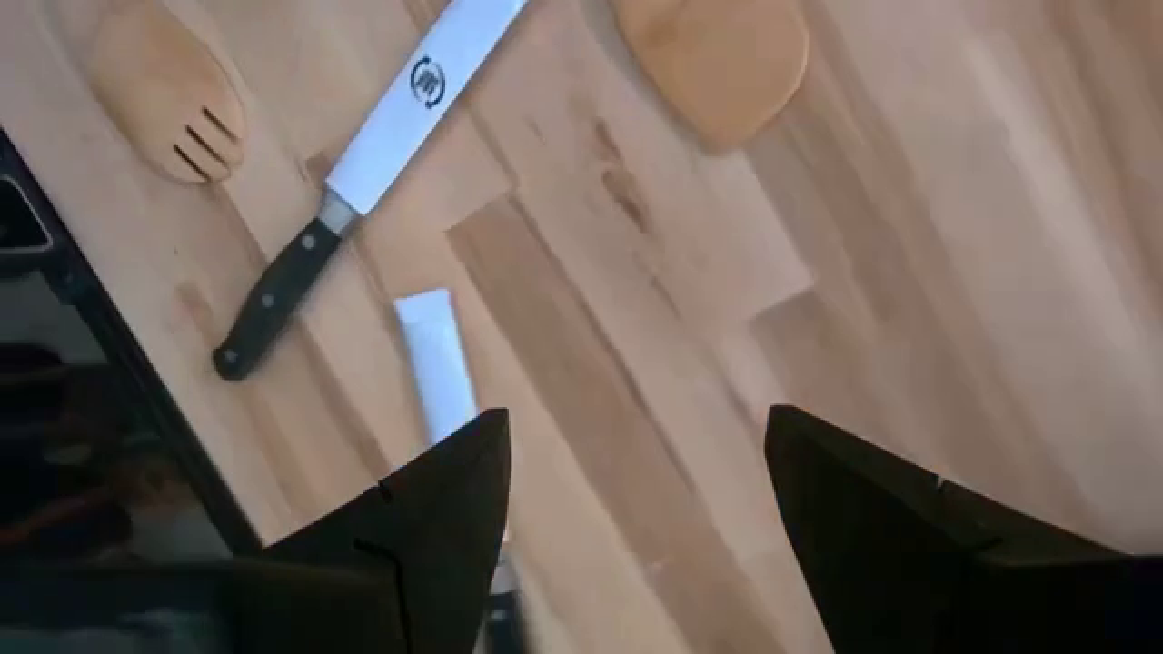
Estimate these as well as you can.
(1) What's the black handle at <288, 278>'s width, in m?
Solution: 0.021 metres
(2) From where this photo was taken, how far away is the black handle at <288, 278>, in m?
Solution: 0.272 metres
